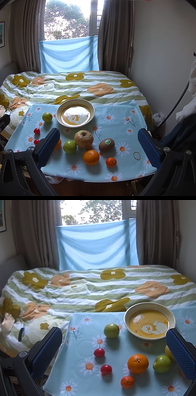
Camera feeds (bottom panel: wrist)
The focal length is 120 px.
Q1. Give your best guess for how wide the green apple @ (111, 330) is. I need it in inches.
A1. 2.1

